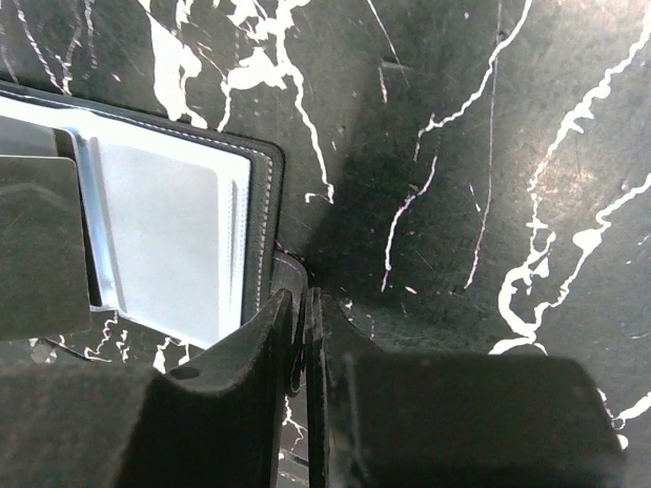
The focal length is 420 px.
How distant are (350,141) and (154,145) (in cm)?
6.9

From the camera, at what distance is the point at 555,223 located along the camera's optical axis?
0.124m

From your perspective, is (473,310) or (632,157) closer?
(632,157)

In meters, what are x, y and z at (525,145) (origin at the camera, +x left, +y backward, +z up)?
(-0.056, -0.116, 0.027)

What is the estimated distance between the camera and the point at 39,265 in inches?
6.29

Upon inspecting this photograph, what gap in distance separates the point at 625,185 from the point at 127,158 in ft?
0.516

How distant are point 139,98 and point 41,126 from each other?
38 mm

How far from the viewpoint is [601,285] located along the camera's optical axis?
0.423 ft

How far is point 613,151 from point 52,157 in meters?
0.177

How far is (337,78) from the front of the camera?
0.122m

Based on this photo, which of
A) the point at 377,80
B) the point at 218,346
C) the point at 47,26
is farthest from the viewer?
the point at 47,26

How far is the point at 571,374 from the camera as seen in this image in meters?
0.034

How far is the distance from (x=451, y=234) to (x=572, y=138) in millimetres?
43

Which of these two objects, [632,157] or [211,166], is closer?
[632,157]

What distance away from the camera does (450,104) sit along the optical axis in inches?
4.57

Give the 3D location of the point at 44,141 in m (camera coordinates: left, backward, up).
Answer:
(0.103, -0.150, 0.038)

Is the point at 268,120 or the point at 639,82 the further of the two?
the point at 268,120

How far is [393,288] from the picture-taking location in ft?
0.501

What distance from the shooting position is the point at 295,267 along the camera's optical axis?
16.0 centimetres

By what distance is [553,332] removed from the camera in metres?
0.142

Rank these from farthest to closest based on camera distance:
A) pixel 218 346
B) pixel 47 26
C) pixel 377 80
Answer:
pixel 47 26 → pixel 377 80 → pixel 218 346

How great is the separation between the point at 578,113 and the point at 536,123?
0.010 meters

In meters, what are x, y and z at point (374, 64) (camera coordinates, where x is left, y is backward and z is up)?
(-0.014, -0.117, 0.050)
